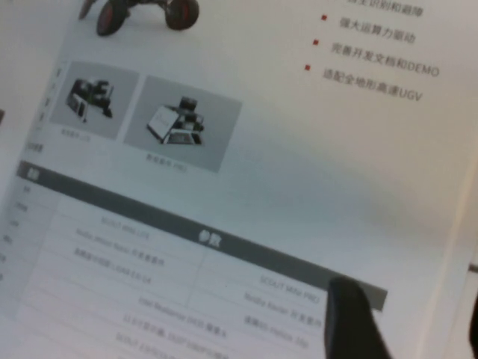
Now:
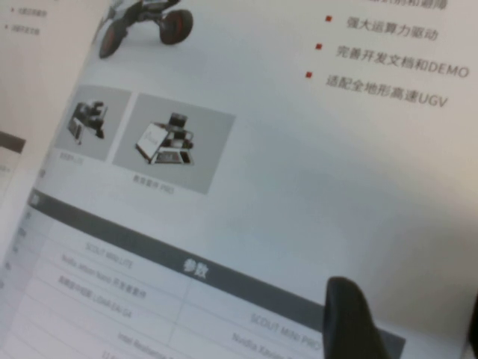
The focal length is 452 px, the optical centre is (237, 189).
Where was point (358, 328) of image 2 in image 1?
on the gripper
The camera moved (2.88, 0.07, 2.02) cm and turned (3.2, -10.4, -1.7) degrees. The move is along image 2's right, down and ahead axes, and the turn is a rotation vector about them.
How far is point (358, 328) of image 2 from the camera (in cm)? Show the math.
Match in image 1: it moves with the camera, so can't triangulate
Estimated depth ≈ 8.7 cm
